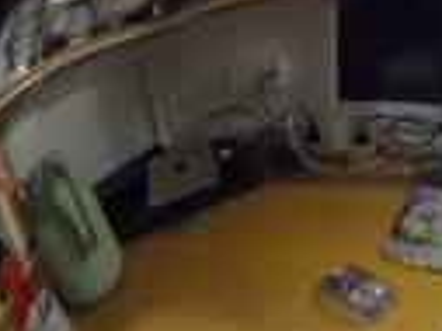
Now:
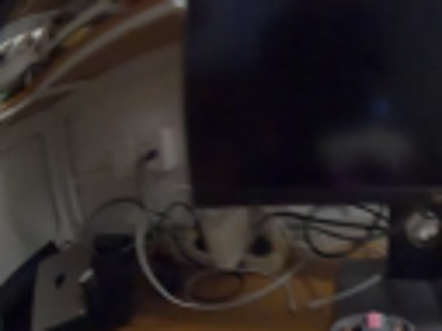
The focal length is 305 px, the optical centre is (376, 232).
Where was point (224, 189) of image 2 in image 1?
[363, 91]
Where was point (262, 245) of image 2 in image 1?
[363, 138]
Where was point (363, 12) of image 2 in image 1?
out of view
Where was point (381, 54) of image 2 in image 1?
out of view
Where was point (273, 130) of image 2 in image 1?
[397, 62]
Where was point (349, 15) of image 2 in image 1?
[441, 7]
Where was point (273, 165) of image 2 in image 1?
[395, 80]
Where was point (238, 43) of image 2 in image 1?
[377, 12]
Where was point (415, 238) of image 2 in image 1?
out of view
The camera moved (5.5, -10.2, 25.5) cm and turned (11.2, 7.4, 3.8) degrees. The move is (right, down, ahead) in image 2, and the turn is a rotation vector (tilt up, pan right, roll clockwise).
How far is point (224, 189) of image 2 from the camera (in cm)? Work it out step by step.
Same point in image 1: (363, 91)
Lens distortion: too large to triangulate
Depth ≈ 29.1 cm
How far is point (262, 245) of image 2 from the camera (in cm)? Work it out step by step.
Same point in image 1: (363, 138)
Lens distortion: too large to triangulate
Depth ≈ 50.9 cm
